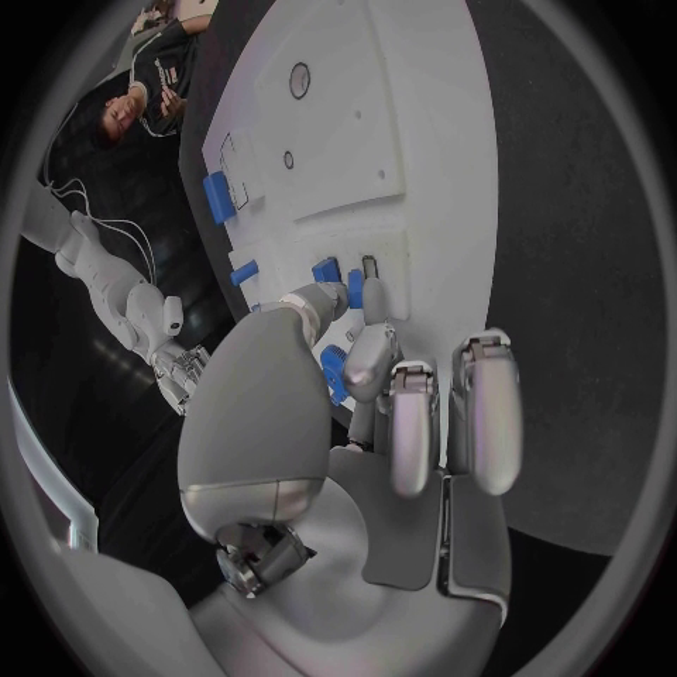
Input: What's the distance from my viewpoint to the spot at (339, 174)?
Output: The depth is 10.7 cm.
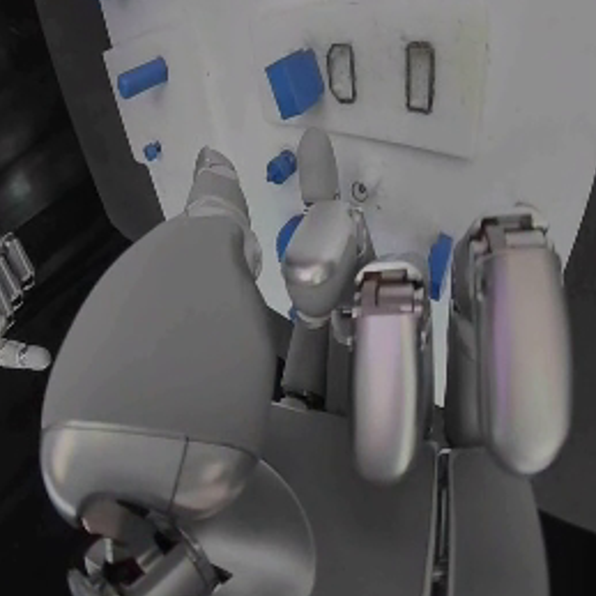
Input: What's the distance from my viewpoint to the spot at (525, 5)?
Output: The depth is 7.5 cm.
